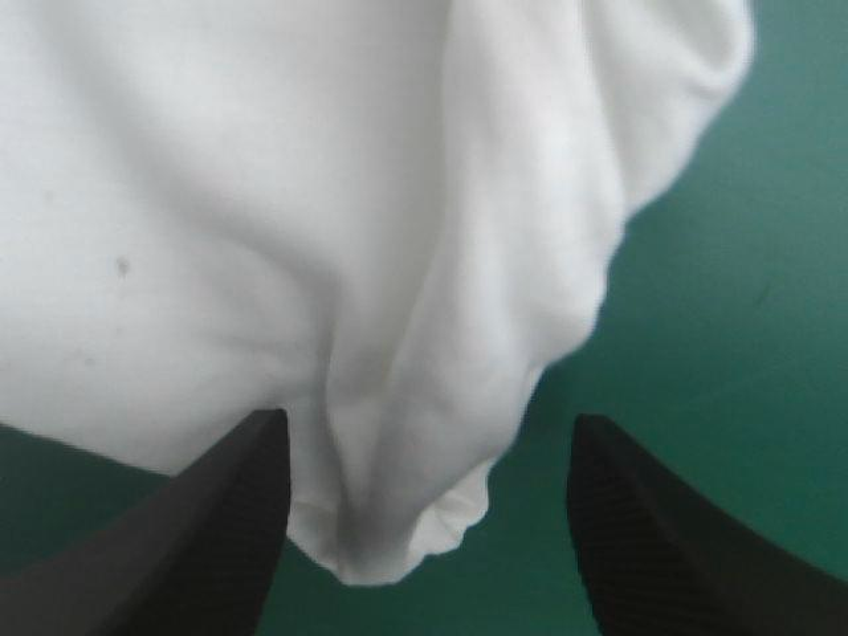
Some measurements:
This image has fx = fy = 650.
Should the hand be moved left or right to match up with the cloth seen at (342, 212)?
Hmm, left.
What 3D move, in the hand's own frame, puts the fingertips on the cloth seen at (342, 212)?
The gripper should go 1.5 cm left, 4.6 cm up and 0.6 cm forward.
